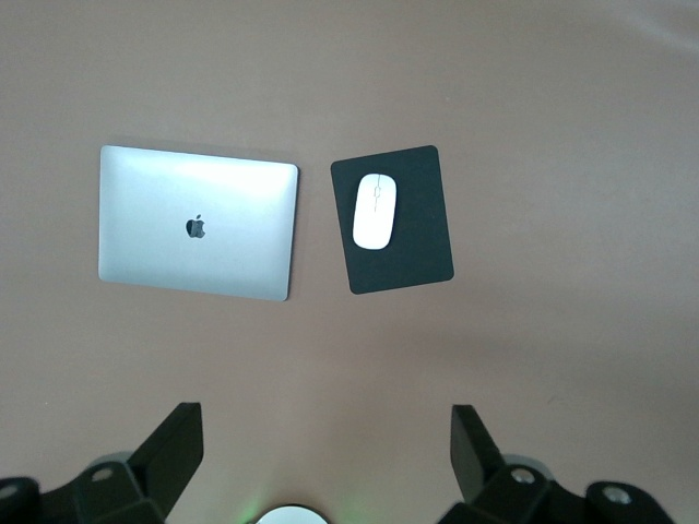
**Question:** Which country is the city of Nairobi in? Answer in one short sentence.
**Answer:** Nairobi is in Kenya.

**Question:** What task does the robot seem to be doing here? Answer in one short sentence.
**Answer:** The gripper is held open above the table and isn't holding anything, so the exact task isn't clear.

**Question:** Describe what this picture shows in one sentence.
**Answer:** A closed silver laptop and a white mouse on a dark mouse pad lie on a plain beige surface, with black gripper fingers at the bottom edge.

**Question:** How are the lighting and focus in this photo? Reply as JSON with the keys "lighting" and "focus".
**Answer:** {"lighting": "soft and fairly even, with faint shadows", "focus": "mostly sharp"}

**Question:** Need depth of the mouse at x=374, y=211 from the camera. Tell me briefly.
**Answer:** 0.633 metres or so.

**Question:** depth from camera for pixel x=552, y=166
Tell me briefly.
**Answer:** I'd estimate 0.638 metres.

